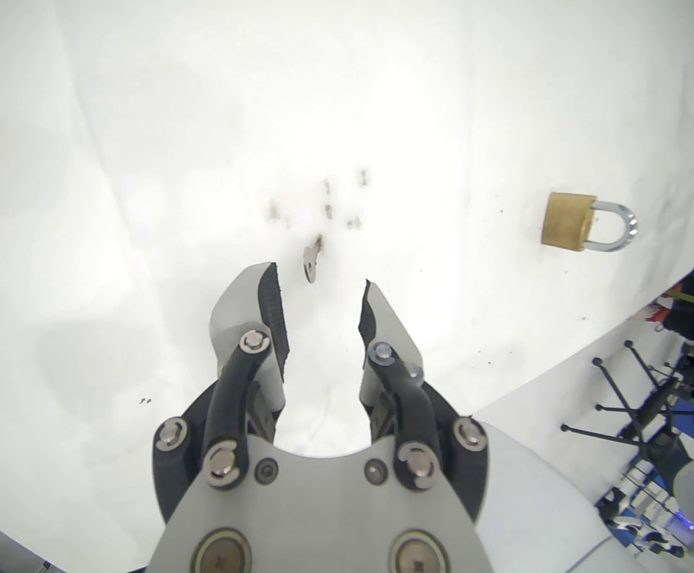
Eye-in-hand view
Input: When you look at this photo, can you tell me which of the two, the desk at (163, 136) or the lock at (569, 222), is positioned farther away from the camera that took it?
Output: The lock.
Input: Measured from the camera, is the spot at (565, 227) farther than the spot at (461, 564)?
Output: Yep.
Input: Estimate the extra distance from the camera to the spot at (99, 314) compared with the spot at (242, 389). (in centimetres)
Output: Around 5.7 centimeters.
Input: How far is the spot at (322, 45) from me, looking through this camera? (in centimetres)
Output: Around 12.3 centimeters.
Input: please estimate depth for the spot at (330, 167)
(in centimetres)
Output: Around 14.5 centimeters.
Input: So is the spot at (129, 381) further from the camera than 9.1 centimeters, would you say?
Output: Yep.
